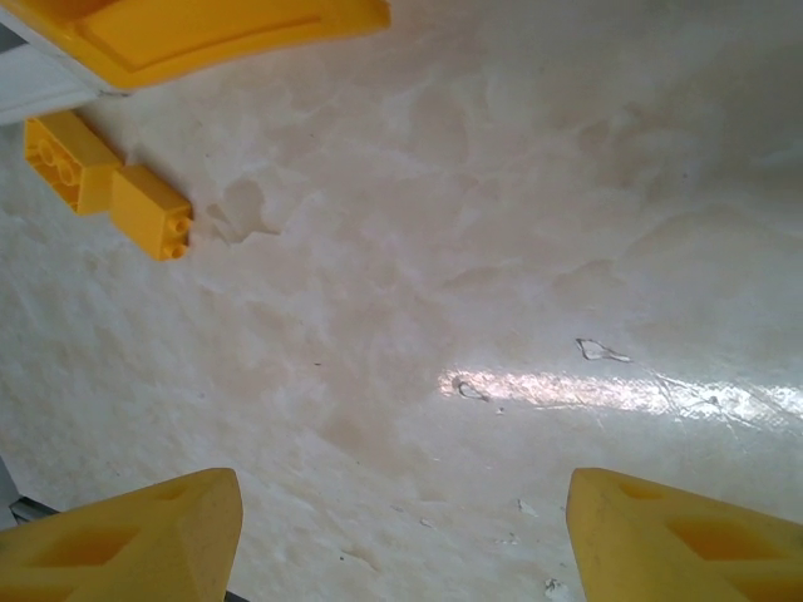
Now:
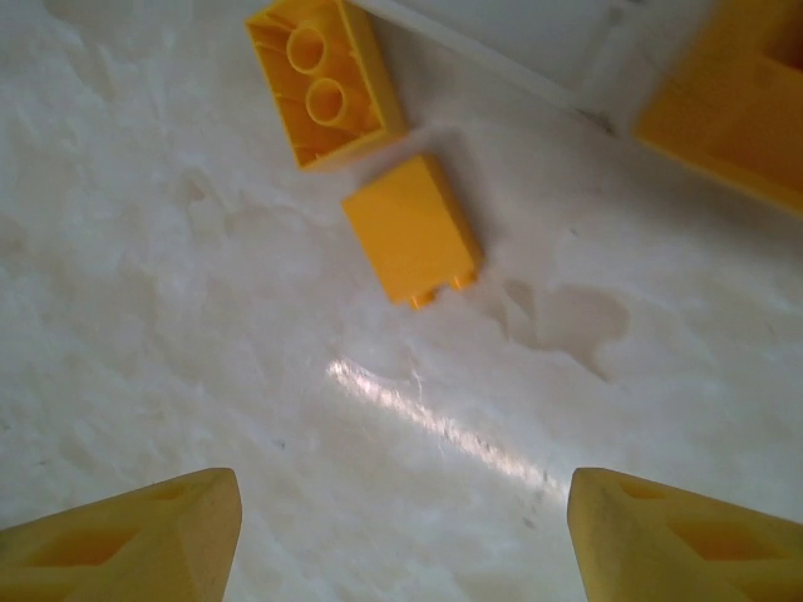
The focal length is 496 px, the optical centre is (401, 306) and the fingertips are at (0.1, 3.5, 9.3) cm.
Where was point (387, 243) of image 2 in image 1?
[134, 228]
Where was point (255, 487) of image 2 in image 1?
[212, 435]
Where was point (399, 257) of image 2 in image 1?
[142, 231]
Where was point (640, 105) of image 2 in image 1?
[96, 75]
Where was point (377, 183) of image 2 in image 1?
[113, 198]
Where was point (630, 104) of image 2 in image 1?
[95, 77]
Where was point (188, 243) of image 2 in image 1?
[106, 297]
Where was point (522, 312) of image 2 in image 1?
[223, 222]
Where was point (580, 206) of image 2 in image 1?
[200, 138]
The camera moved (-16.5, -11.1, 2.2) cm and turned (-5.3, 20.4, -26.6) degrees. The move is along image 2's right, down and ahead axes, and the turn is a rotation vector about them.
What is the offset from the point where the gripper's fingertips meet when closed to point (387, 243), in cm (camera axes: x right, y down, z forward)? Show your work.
In image 1: (134, 228)
Lens distortion: small
With the camera's turn undone = (134, 228) rotated by (5.3, -20.4, 26.6) degrees = (-62, -52)
Parallax in x = -62 - 387 = -449 px
Pixels from centre = -62 - 401 = -463 px
Depth = (focal length * move right - pixels from centre * move ahead) / parallax = (496 * (-16.5) - (-463) * 2.2) / (-449) = (-8184 - (-1018.6)) / (-449) = -7165.4 / (-449) = 16.0 cm
Right of the camera = (x - centre x) * depth / focal length = (387 - 401) * 16.0 / 496 = -0.5 cm
Down from the camera = (y - centre y) * depth / focal length = (243 - 306) * 16.0 / 496 = -2.0 cm
From the fingertips = (right, down, depth) - fingertips = (-0.5, -2.0, 16.0) - (0.1, 3.5, 9.3) = (-0.6, -5.5, 6.7) cm
Would the fingertips close on that exact spot? no
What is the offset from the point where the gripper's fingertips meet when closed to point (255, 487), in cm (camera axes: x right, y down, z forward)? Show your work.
In image 1: (212, 435)
Lens distortion: small
With the camera's turn undone = (212, 435) rotated by (5.3, -20.4, 26.6) degrees = (-64, 246)
Parallax in x = -64 - 255 = -319 px
Pixels from centre = -64 - 401 = -465 px
Depth = (focal length * move right - pixels from centre * move ahead) / parallax = (496 * (-16.5) - (-465) * 2.2) / (-319) = (-8184 - (-1023)) / (-319) = -7161 / (-319) = 22.4 cm
Right of the camera = (x - centre x) * depth / focal length = (255 - 401) * 22.4 / 496 = -6.6 cm
Down from the camera = (y - centre y) * depth / focal length = (487 - 306) * 22.4 / 496 = 8.2 cm
From the fingertips = (right, down, depth) - fingertips = (-6.6, 8.2, 22.4) - (0.1, 3.5, 9.3) = (-6.7, 4.7, 13.1) cm
Would the fingertips close on that exact spot? no
